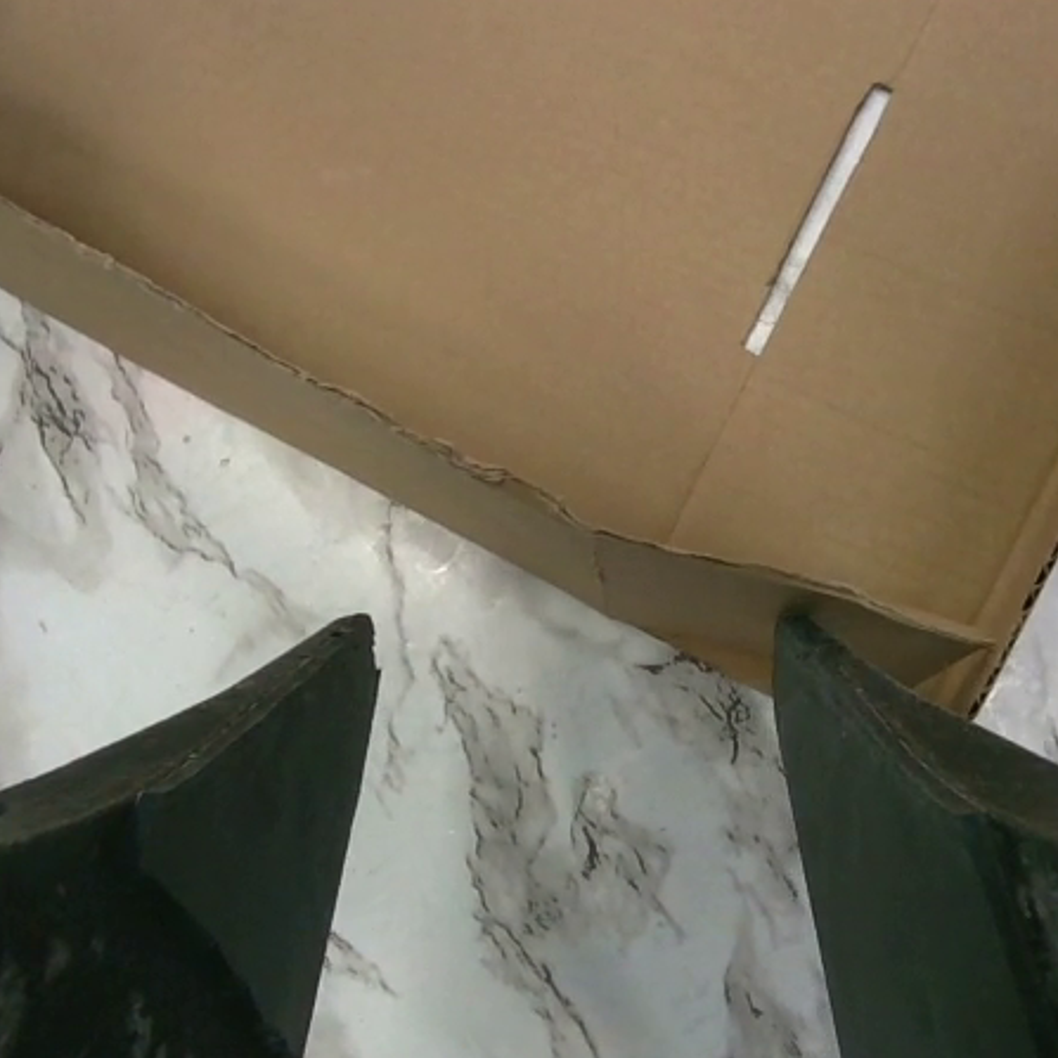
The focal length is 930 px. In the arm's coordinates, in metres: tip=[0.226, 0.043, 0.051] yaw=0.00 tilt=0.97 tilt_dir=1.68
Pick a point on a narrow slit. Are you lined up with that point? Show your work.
Narrow slit: pixel (865, 124)
Going straight down, the gripper lands at: (612, 634)
Error right in the image: about 0.054 m
Error up in the image: about 0.102 m
Image right, in the arm's axes = (cos(yaw), sin(yaw)) = (cos(0.00), sin(0.00)) = (1.000, 0.000)
Image up, in the arm's axes = (-sin(yaw), cos(yaw)) = (0.000, 1.000)
Move = error right * image right + error up * image up = 0.054 * (1.000, 0.000) + 0.102 * (0.000, 1.000) = (0.054, 0.102) m
Goal = tip + move = (0.226, 0.043) + (0.054, 0.102) = (0.280, 0.145) m
Length of the move = sqrt(0.054^2 + 0.102^2) = 0.115 m
Lined up (within 0.02 m)? 0.115 >= 0.02, so no
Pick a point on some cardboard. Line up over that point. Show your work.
Cardboard: pixel (448, 211)
Going straight down, the gripper lands at: (612, 634)
Error right in the image: about -0.033 m
Error up in the image: about 0.091 m
Image right, in the arm's axes = (cos(yaw), sin(yaw)) = (cos(0.00), sin(0.00)) = (1.000, 0.000)
Image up, in the arm's axes = (-sin(yaw), cos(yaw)) = (0.000, 1.000)
Move = error right * image right + error up * image up = -0.033 * (1.000, 0.000) + 0.091 * (0.000, 1.000) = (-0.033, 0.091) m
Goal = tip + move = (0.226, 0.043) + (-0.033, 0.091) = (0.193, 0.134) m
Length of the move = sqrt((-0.033)^2 + 0.091^2) = 0.097 m
Already lined up (within 0.02 m)? 0.097 >= 0.02, so no
